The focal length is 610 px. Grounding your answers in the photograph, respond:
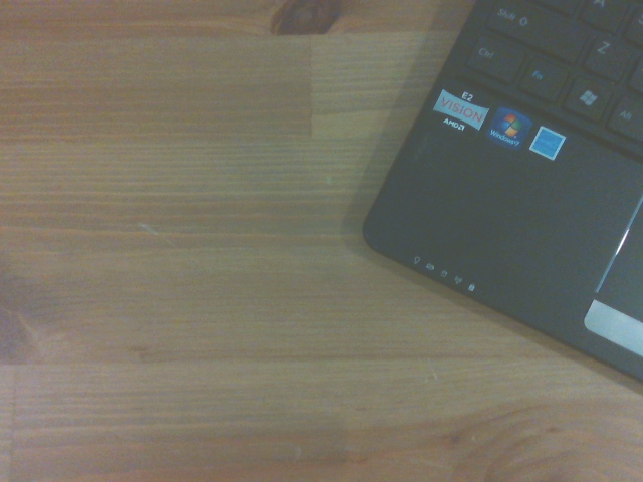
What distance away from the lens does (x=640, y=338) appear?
232 millimetres

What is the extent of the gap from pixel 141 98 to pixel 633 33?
205 mm

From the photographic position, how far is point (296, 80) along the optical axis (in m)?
0.261

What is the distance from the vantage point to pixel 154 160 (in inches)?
10.16

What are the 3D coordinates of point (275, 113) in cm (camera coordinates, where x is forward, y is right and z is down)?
(25.9, -1.8, -5.7)

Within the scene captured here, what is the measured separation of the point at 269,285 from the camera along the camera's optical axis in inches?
9.76

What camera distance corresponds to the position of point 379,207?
0.804ft

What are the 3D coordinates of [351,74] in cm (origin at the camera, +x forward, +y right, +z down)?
(26.0, 1.4, -7.4)

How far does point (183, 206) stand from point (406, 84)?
10.7 cm

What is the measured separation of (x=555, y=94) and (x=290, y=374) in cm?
15.4

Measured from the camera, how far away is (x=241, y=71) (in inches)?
10.33

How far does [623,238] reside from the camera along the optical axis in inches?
9.39

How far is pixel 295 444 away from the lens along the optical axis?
0.238 meters

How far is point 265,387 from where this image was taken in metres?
0.242

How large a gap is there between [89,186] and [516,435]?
199mm

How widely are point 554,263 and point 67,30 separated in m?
0.228

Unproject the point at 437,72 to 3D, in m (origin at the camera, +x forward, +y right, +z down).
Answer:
(0.259, 0.050, -0.075)
